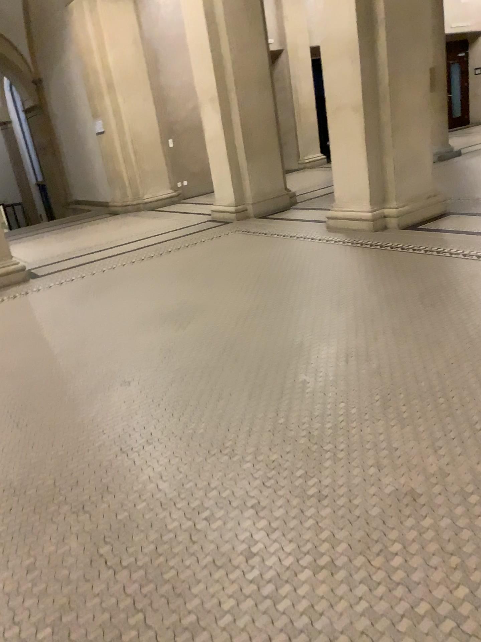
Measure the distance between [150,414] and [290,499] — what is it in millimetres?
1037

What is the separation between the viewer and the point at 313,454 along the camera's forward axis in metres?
2.21

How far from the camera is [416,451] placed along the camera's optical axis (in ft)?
6.95

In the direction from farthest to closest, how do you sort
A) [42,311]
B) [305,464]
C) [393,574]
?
[42,311] > [305,464] > [393,574]

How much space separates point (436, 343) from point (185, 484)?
1646 millimetres

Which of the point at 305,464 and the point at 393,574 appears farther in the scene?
the point at 305,464

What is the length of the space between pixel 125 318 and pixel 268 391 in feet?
6.25

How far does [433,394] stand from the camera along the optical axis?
8.20ft

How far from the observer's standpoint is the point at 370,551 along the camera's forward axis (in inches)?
66.4

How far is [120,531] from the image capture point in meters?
1.96

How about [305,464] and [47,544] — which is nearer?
[47,544]

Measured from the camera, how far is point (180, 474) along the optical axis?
2.23m

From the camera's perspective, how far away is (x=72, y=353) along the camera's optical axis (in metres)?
3.78

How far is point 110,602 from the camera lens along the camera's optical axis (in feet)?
5.48

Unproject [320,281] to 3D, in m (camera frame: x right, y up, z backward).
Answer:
(0.67, 0.27, -4.38)

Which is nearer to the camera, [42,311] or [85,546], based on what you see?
[85,546]

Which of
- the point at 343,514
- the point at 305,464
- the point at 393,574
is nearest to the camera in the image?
the point at 393,574

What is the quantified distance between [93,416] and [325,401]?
1.24 meters

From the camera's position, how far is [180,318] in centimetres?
410

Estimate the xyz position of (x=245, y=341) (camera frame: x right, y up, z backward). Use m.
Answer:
(0.04, -0.18, -3.48)

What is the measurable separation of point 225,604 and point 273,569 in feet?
0.61

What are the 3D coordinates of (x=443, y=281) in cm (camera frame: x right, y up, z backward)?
(149, 24, -388)

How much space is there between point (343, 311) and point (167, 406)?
4.93 feet
